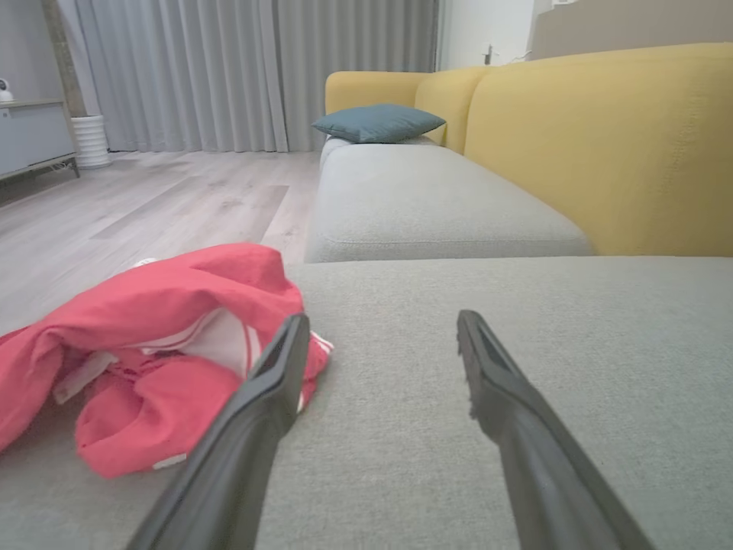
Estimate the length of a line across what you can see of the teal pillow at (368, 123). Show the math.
True size ~ 64.2 cm
Edges: (313, 123), (443, 123)
Size in the image = 443 - 313 = 130 px
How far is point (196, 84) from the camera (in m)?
3.248
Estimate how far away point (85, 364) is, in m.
0.247
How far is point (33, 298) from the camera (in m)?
1.100
